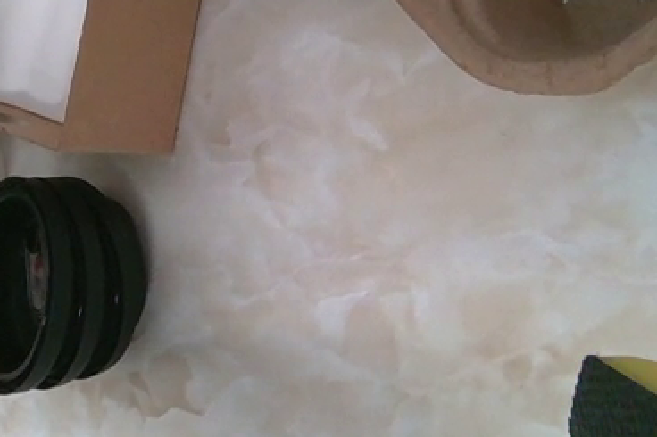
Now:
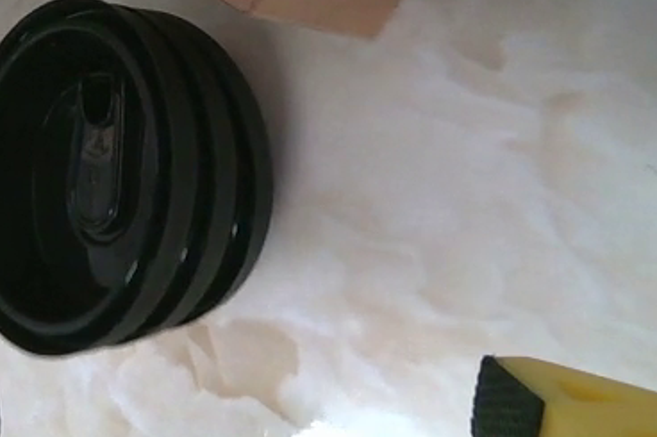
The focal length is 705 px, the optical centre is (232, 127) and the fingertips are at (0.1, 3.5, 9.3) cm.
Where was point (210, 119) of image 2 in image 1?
[77, 222]
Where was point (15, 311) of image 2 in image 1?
out of view
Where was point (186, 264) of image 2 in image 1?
[81, 318]
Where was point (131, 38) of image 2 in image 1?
[30, 190]
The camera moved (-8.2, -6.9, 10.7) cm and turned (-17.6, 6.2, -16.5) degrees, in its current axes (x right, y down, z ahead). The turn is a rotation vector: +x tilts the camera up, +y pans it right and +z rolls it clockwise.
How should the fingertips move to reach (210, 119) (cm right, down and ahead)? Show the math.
Match in image 1: (77, 222)
Lens distortion: small
With the camera's turn undone = (77, 222) rotated by (17.6, -6.2, 16.5) degrees = (2, -56)
Shift in x = 2 - 210 = -208 px
Pixels from centre = 2 - 232 = -230 px
Depth = (focal length * move right - pixels from centre * move ahead) / shift = (705 * (-8.2) - (-230) * 10.7) / (-208) = (-5781 - (-2461)) / (-208) = -3320 / (-208) = 16.0 cm
Right of the camera = (x - centre x) * depth / focal length = (210 - 232) * 16.0 / 705 = -0.5 cm
Down from the camera = (y - centre y) * depth / focal length = (119 - 127) * 16.0 / 705 = -0.2 cm
From the fingertips = (right, down, depth) - fingertips = (-0.5, -0.2, 16.0) - (0.1, 3.5, 9.3) = (-0.6, -3.7, 6.7) cm
Between the fingers? no
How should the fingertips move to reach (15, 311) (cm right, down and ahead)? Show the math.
Match in image 1: out of view, so can't triangulate
Depth ~ 17.9 cm
Right of the camera = (x - centre x) * depth / focal length = (15 - 232) * 17.9 / 705 = -5.5 cm
Down from the camera = (y - centre y) * depth / focal length = (311 - 127) * 17.9 / 705 = 4.7 cm
From the fingertips = (right, down, depth) - fingertips = (-5.5, 4.7, 17.9) - (0.1, 3.5, 9.3) = (-5.6, 1.2, 8.6) cm
Between the fingers? no
